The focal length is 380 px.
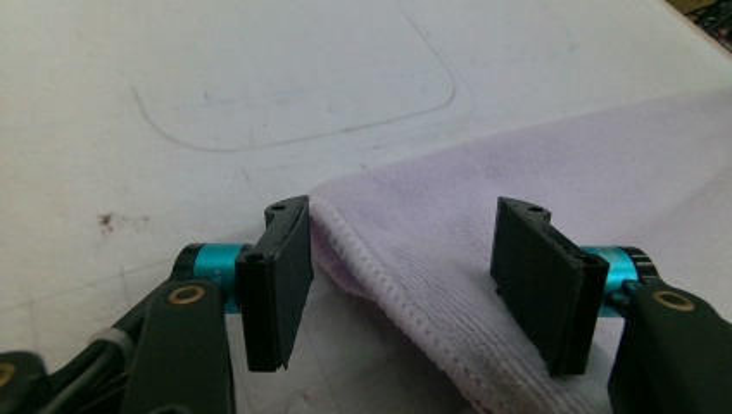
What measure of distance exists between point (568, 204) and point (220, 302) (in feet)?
0.54

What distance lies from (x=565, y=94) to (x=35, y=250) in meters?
0.25

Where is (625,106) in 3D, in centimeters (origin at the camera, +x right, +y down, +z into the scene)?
(16.5, -6.3, 23.5)

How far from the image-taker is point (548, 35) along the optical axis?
0.26 metres

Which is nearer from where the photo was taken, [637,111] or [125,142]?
[125,142]

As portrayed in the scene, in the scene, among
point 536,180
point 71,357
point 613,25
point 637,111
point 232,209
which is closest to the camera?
point 71,357

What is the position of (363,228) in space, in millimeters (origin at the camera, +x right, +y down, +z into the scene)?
(0, 6, 105)

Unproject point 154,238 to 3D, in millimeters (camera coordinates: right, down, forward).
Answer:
(-60, 10, 106)

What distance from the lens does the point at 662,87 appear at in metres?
0.27

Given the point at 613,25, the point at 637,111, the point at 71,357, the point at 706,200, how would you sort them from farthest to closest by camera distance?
the point at 613,25 > the point at 637,111 > the point at 706,200 > the point at 71,357

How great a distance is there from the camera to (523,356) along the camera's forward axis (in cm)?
8.4

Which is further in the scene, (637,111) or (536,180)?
(637,111)

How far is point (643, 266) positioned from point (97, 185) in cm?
14.2

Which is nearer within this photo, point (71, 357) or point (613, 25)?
point (71, 357)

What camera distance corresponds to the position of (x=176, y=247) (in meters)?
0.11

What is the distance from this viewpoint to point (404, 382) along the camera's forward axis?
0.10 m

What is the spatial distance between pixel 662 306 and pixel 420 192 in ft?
0.27

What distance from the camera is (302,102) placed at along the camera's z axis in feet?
0.50

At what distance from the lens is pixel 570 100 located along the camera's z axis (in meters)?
0.22

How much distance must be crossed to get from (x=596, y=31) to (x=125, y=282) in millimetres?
346

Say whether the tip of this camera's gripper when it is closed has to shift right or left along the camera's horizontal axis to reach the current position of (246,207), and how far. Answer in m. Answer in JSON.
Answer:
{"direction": "left", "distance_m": 0.049}

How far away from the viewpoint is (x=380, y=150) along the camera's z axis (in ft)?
0.49

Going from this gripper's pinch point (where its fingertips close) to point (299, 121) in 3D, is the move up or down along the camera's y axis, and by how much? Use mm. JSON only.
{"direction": "up", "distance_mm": 39}

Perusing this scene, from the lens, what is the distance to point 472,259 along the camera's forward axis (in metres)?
0.12

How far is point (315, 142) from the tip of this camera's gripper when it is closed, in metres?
0.05

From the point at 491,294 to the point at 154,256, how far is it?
0.307 feet

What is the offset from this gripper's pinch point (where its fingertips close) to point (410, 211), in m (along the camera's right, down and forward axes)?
(0.005, -0.005, 0.014)
